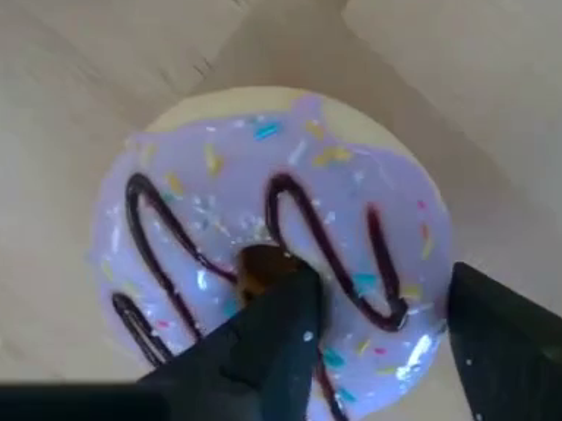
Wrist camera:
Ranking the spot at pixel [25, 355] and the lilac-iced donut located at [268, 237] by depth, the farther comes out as the spot at pixel [25, 355].
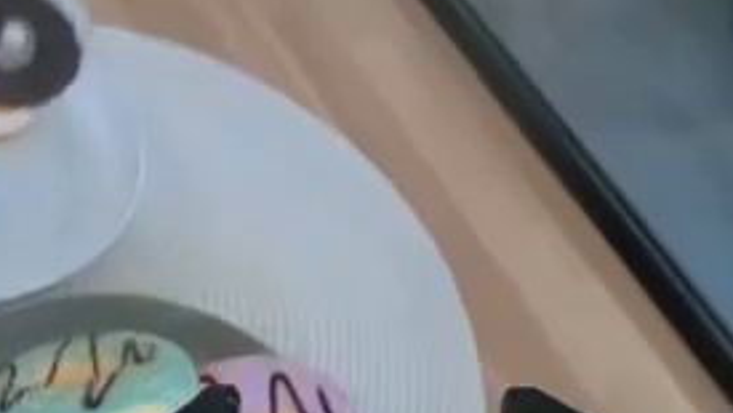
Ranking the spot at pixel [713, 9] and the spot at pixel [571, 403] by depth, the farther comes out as the spot at pixel [713, 9].
